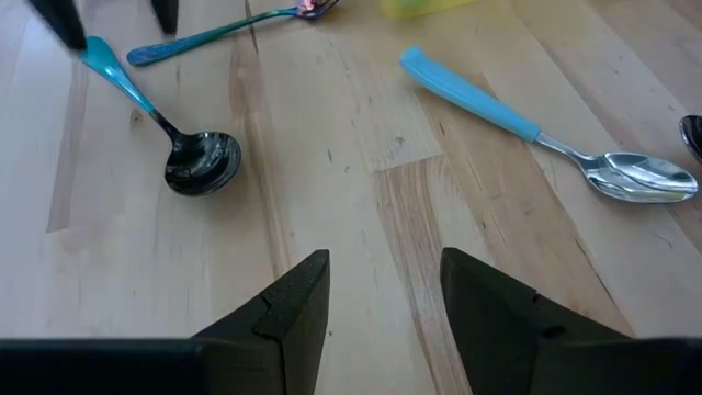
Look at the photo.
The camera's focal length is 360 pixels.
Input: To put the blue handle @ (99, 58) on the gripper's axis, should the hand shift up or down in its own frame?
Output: In the gripper's frame, the vertical direction toward the blue handle @ (99, 58) is up.
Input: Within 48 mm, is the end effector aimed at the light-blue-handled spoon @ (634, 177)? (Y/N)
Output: N
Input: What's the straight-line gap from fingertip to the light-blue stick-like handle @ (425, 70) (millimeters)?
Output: The light-blue stick-like handle @ (425, 70) lies roughly 135 mm from the fingertips.
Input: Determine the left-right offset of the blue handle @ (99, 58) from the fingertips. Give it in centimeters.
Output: The horizontal offset in the image from the tool tip to the blue handle @ (99, 58) is 19 cm to the left.
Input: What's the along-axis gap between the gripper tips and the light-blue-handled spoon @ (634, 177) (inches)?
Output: The axial distance from the jaws to the light-blue-handled spoon @ (634, 177) is 2 in.
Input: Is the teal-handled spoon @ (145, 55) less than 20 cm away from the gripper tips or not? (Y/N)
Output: N
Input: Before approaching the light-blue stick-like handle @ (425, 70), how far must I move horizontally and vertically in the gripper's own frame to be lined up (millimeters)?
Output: The in-plane displacement from the gripper axis to the light-blue stick-like handle @ (425, 70) amounts to 30 mm to the right and 56 mm up.
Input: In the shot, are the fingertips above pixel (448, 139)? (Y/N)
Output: N.
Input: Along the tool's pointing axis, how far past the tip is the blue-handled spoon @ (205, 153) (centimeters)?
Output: Projected onto the approach axis, the distance from the fingertips to the blue-handled spoon @ (205, 153) comes to 9 cm.
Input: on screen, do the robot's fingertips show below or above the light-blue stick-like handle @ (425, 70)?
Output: In the picture, the robot's fingertips are below the light-blue stick-like handle @ (425, 70).
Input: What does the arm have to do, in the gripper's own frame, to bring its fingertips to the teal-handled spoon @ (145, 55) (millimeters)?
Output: The hand-frame displacement from the fingertips to the teal-handled spoon @ (145, 55) is 157 mm to the left, 67 mm up and 169 mm forward.
